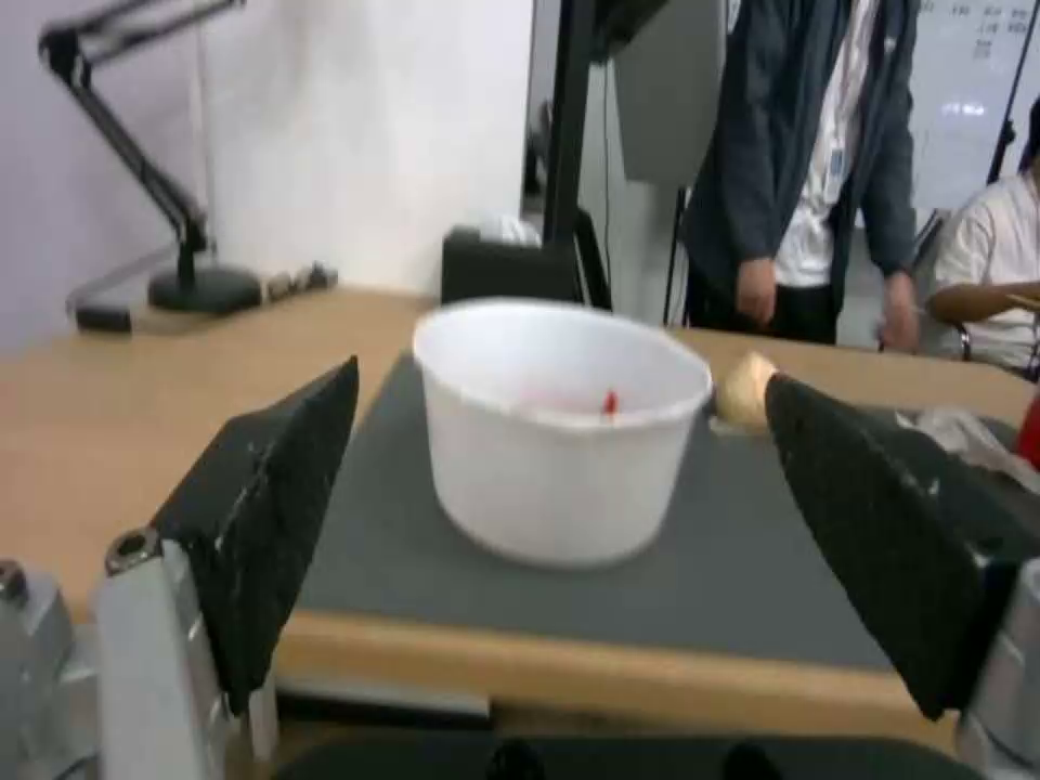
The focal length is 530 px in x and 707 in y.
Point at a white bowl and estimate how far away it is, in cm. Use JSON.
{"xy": [557, 428], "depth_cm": 30.6}
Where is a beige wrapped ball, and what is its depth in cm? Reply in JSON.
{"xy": [746, 390], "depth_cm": 55.9}
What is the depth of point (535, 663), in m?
0.301
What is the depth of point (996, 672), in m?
0.069
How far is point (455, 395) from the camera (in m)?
0.326
